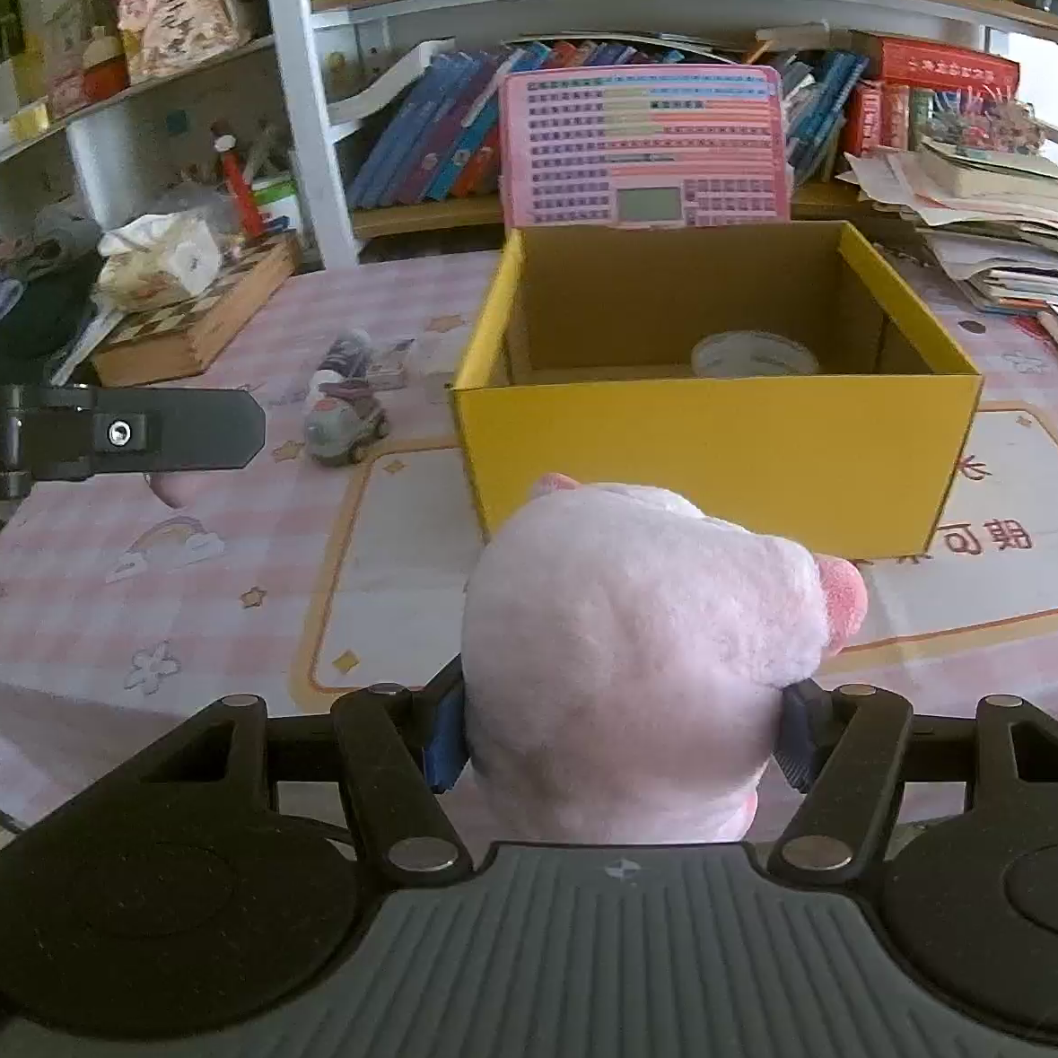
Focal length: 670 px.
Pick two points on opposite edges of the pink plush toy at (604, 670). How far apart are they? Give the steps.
Actual size ≈ 5.4 cm
Endpoints: (463, 615), (774, 738)
Apparent size = √((774 - 463)² + (738 - 615)²) = 334 px
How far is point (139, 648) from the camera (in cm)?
31.3
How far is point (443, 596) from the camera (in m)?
0.34
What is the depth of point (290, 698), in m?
0.29
